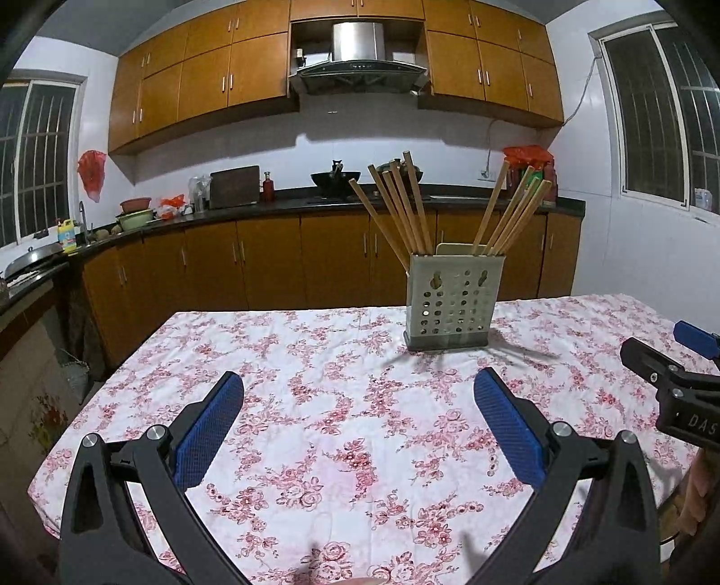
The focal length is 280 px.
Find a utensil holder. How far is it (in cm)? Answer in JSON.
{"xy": [453, 285], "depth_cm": 35.7}
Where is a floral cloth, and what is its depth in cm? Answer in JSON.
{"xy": [361, 460], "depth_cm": 22.3}
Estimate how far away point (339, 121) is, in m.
1.76
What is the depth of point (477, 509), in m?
0.16
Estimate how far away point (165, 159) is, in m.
1.76
